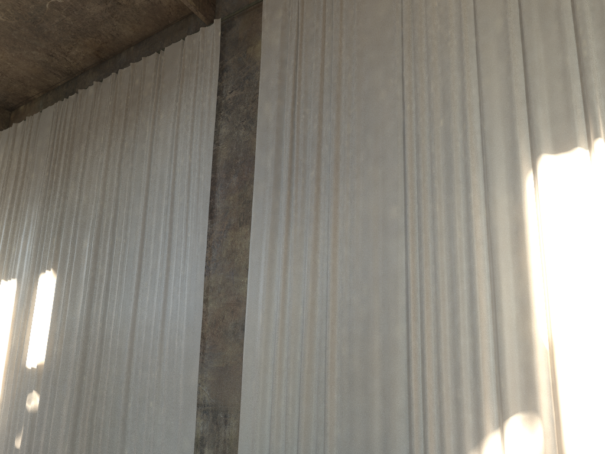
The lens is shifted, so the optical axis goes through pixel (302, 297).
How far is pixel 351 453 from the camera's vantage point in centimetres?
640

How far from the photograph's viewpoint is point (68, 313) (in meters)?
10.2

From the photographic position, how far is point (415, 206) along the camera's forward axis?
6684 mm

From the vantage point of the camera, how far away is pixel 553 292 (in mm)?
5497

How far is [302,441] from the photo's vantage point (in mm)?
6746

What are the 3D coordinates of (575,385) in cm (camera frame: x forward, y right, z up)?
(525, 276, -89)

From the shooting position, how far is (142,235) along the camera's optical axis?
9.50 metres

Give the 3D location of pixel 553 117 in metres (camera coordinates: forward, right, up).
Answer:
(5.94, 2.87, 2.05)

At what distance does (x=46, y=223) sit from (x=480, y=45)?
9.43m

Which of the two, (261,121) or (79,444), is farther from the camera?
(79,444)

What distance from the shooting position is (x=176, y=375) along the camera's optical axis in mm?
8302

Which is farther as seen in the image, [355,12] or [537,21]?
[355,12]

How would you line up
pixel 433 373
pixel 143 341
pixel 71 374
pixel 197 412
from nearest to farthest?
pixel 433 373
pixel 197 412
pixel 143 341
pixel 71 374

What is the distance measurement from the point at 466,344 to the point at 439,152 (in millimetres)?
2492

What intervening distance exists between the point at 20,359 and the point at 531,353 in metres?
9.93

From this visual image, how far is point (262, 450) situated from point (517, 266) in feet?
13.4

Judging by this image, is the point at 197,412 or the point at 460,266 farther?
the point at 197,412

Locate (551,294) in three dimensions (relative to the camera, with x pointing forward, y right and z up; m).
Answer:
(5.50, 2.64, 0.03)

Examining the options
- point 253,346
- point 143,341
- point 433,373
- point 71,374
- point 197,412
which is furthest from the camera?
point 71,374

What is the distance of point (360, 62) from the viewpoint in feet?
25.0

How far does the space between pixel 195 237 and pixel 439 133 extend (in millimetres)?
4268

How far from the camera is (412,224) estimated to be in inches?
259

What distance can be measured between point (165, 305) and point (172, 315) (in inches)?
12.0
